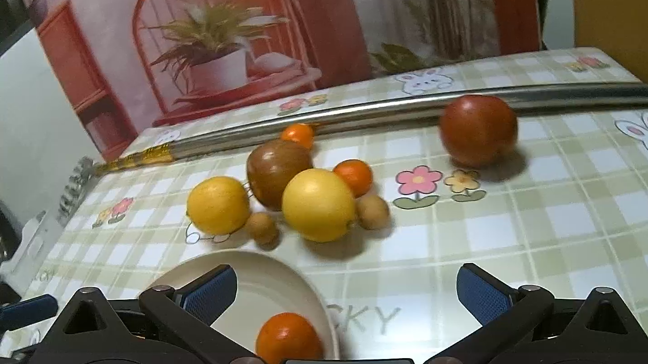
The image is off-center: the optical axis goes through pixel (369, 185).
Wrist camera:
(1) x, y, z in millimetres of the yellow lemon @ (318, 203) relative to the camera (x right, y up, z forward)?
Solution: [-23, -11, 250]
